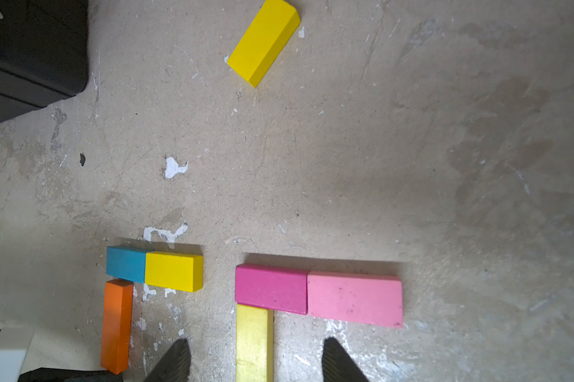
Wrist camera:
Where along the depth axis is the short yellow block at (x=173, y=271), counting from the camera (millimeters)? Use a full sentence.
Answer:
The z-distance from the camera to the short yellow block at (x=173, y=271) is 230 millimeters.
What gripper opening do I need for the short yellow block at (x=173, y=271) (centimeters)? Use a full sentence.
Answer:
The real width of the short yellow block at (x=173, y=271) is roughly 3.2 centimeters.
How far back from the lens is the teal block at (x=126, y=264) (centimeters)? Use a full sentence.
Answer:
From the lens, the teal block at (x=126, y=264) is about 25.7 centimeters away.
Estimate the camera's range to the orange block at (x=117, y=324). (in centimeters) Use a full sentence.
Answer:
From the lens, the orange block at (x=117, y=324) is about 26.1 centimeters away.
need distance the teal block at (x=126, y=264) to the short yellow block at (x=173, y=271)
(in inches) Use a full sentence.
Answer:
The Euclidean distance from the teal block at (x=126, y=264) to the short yellow block at (x=173, y=271) measures 2.5 inches.
